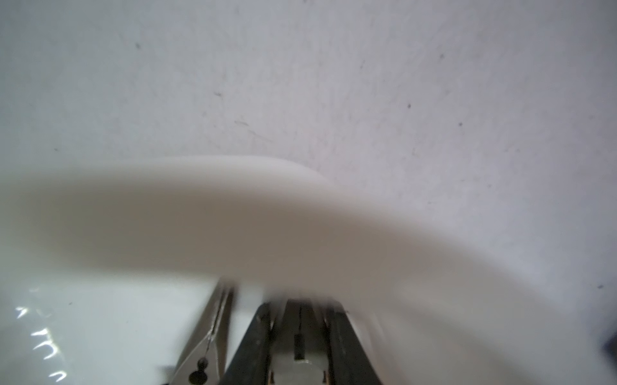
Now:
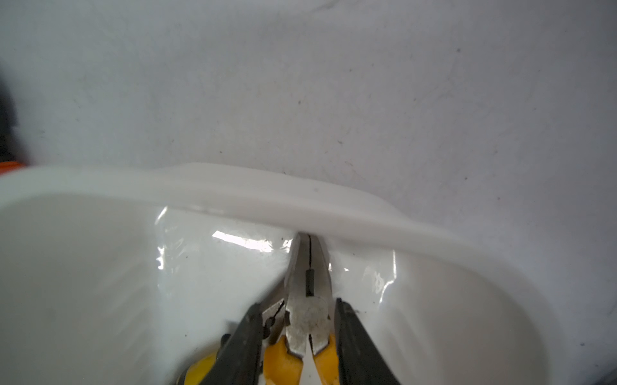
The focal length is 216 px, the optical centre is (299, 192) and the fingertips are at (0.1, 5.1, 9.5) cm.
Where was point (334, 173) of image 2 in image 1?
[227, 143]
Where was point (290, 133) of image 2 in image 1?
[141, 95]
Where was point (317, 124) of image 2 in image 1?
[175, 71]
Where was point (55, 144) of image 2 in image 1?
out of view
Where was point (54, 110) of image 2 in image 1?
out of view
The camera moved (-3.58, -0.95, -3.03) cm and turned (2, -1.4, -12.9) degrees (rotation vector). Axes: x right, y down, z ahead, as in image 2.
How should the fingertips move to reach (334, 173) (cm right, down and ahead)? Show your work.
Same point in image 1: (227, 143)
Lens distortion: small
Without the rotation = (227, 143) rotated by (-2, 1.4, 12.9) degrees = (245, 137)
Shift in x = 245 - 334 = -89 px
Pixels from centre = 245 - 299 = -54 px
Depth = (focal length · move right - pixels from centre · move ahead) / shift = (216 · (-3.58) - (-54) · (-3.03)) / (-89) = (-773.28 - 163.62) / (-89) = -936.9 / (-89) = 10.5 cm
Right of the camera = (x - centre x) · depth / focal length = (334 - 299) · 10.5 / 216 = 1.7 cm
Down from the camera = (y - centre y) · depth / focal length = (173 - 192) · 10.5 / 216 = -0.9 cm
From the fingertips = (right, down, depth) - fingertips = (1.7, -0.9, 10.5) - (0.1, 5.1, 9.5) = (1.6, -6.0, 1.0) cm
If I closed now, would that point be between the fingertips? no
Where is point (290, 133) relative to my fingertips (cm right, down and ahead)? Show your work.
Same point in image 1: (141, 95)
Lens distortion: small
Without the rotation = (141, 95) rotated by (-2, 1.4, 12.9) degrees = (175, 74)
Shift in x = 175 - 290 = -115 px
Pixels from centre = 175 - 299 = -124 px
Depth = (focal length · move right - pixels from centre · move ahead) / shift = (216 · (-3.58) - (-124) · (-3.03)) / (-115) = (-773.28 - 375.72) / (-115) = -1149 / (-115) = 10.0 cm
Right of the camera = (x - centre x) · depth / focal length = (290 - 299) · 10.0 / 216 = -0.4 cm
Down from the camera = (y - centre y) · depth / focal length = (133 - 192) · 10.0 / 216 = -2.7 cm
From the fingertips = (right, down, depth) - fingertips = (-0.4, -2.7, 10.0) - (0.1, 5.1, 9.5) = (-0.5, -7.8, 0.5) cm
If I closed now, would that point be between the fingertips? no
